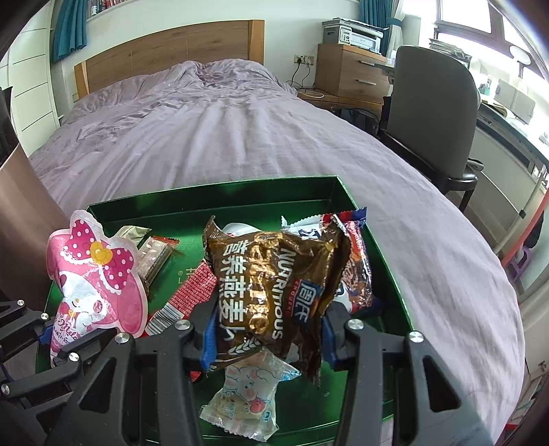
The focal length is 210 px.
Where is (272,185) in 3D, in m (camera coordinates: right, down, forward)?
(0.004, -0.045, 0.211)

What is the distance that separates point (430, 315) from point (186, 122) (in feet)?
1.71

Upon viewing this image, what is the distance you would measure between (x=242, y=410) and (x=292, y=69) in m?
1.89

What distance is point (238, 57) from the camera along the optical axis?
3.792 ft

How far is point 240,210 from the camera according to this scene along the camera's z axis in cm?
21.9

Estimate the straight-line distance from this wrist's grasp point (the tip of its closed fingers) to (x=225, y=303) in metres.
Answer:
0.05

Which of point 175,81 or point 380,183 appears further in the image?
point 175,81

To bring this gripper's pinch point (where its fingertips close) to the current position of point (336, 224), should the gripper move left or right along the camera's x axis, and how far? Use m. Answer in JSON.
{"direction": "right", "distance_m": 0.032}

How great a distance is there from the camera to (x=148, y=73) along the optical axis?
105.0cm

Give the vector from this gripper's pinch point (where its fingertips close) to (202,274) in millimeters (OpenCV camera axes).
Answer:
(-52, -2, 27)

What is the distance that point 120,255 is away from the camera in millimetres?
122

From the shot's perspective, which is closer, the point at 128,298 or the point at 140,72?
the point at 128,298

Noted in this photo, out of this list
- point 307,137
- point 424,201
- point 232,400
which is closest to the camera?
point 232,400

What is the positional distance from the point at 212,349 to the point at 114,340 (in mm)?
42

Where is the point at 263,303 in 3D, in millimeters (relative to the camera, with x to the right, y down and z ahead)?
(-2, 32, 89)

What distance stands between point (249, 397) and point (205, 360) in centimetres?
5.1

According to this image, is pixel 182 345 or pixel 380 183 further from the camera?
pixel 380 183

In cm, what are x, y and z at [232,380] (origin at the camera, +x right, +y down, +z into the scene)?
(-2.0, 8.4, 9.5)

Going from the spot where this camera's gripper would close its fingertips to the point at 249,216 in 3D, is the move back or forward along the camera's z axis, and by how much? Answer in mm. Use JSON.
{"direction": "forward", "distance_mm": 84}

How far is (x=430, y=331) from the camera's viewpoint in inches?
4.64

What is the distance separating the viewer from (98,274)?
110 millimetres

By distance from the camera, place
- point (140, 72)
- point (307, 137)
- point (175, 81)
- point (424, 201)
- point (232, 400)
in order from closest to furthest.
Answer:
1. point (232, 400)
2. point (424, 201)
3. point (307, 137)
4. point (175, 81)
5. point (140, 72)

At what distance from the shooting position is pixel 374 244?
15.0cm

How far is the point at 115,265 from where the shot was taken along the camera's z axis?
0.12 m

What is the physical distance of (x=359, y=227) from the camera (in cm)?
15.3

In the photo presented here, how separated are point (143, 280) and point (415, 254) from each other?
24.2 centimetres

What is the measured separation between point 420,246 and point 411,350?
0.15 metres
